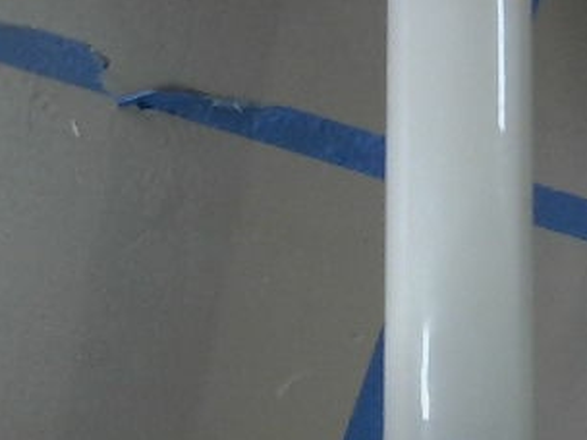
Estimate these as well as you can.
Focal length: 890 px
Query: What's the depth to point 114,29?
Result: 205 mm
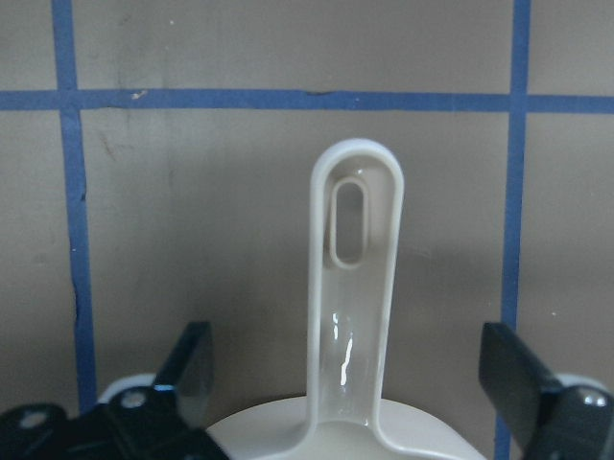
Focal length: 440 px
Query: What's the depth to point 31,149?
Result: 226 mm
